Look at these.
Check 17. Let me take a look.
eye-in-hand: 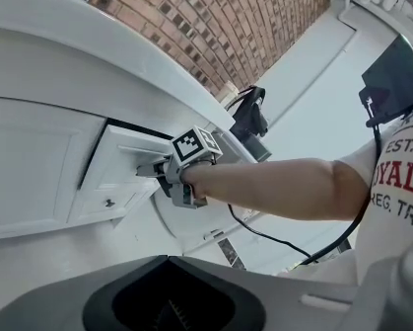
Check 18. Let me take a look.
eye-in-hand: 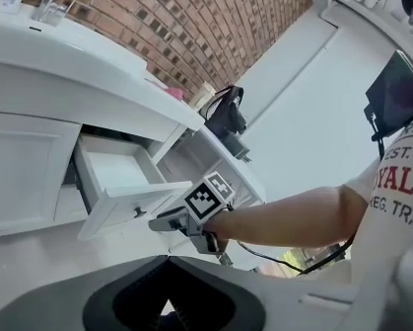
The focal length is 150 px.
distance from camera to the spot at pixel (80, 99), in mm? 221
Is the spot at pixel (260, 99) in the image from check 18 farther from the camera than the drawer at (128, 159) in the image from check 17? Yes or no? yes
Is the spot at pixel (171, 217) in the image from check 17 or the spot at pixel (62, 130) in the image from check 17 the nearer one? spot at pixel (62, 130) in the image from check 17
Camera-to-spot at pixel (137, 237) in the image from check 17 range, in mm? 789
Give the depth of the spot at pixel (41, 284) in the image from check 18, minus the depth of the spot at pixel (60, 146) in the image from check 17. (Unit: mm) 44
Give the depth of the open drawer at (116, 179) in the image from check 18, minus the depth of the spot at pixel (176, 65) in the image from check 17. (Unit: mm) 173
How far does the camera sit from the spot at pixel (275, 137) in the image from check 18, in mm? 1397
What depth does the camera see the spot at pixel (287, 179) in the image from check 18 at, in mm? 1332
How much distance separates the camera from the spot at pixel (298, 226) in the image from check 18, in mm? 228
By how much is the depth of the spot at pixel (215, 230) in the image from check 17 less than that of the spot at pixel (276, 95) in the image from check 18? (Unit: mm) 453
